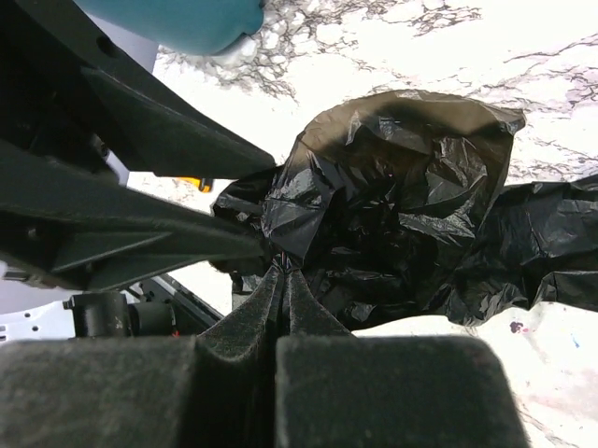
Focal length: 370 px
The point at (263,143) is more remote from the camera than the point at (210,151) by 303 millimeters.
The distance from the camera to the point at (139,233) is 128 millimeters.
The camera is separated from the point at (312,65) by 422 millimeters.
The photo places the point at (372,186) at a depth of 163 millimeters.
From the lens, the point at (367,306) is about 180 millimeters away.
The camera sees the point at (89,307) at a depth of 432 millimeters.
